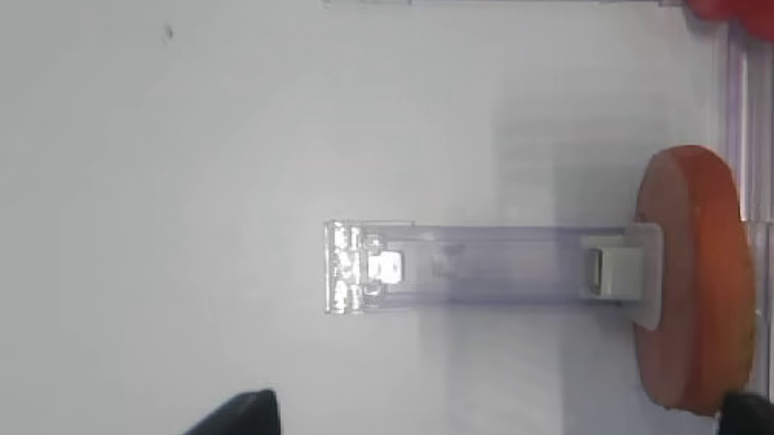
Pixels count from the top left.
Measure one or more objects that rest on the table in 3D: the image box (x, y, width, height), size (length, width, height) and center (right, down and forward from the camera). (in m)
1. clear plastic rail: [325, 221, 335, 94], [0.127, 0.036, 0.044], [0.036, 0.021, 0.295] m

